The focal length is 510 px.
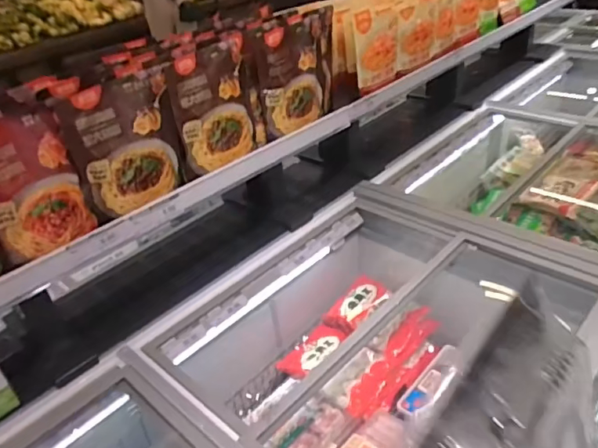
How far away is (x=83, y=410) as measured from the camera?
860 millimetres

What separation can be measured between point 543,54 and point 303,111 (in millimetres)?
1589

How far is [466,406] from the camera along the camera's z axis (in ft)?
0.729

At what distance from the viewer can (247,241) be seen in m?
1.196

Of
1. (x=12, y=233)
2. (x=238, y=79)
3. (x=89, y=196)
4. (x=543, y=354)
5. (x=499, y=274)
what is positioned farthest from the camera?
(x=499, y=274)

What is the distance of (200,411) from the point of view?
0.851 meters

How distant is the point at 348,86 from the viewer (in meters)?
1.308

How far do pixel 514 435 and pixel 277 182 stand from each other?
3.382 ft

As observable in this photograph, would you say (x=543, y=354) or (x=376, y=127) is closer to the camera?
(x=543, y=354)

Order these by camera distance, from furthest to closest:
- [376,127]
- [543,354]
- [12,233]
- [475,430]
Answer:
[376,127], [12,233], [543,354], [475,430]

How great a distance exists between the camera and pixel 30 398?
2.754ft

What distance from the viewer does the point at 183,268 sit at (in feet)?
3.729

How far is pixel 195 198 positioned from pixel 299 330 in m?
0.490

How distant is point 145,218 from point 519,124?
67.01 inches

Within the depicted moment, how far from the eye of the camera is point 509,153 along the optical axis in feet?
6.094

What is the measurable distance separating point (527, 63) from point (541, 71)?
0.075 meters

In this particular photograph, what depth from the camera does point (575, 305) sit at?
0.997 meters

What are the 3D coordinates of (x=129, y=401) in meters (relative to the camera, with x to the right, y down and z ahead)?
(-0.300, 0.314, 0.902)

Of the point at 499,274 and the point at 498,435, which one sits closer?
the point at 498,435

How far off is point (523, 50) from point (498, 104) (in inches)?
21.76

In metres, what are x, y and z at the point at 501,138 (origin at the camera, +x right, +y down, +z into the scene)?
(0.759, -0.322, 1.911)

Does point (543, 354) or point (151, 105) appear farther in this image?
point (151, 105)

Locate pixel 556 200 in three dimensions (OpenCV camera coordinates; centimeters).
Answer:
(80.8, -7.5, 160.1)
